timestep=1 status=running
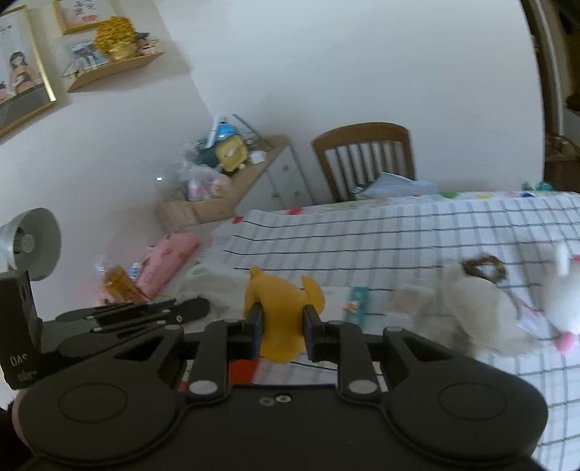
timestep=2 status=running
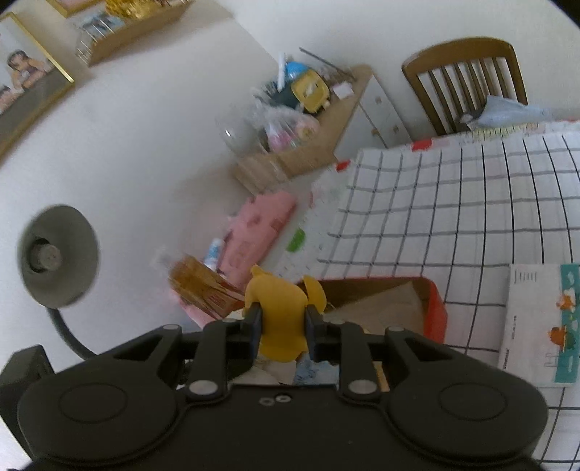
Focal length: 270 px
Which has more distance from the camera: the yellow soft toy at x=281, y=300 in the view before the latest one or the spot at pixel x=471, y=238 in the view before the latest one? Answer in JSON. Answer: {"value": "spot at pixel x=471, y=238 in the view before the latest one"}
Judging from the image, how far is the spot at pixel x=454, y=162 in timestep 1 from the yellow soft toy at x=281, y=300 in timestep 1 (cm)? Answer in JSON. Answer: {"value_cm": 124.9}
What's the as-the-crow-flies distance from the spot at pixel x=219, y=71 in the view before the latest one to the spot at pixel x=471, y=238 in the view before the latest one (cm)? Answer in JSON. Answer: {"value_cm": 126.3}
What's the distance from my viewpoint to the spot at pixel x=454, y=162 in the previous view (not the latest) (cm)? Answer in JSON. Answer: {"value_cm": 102.1}
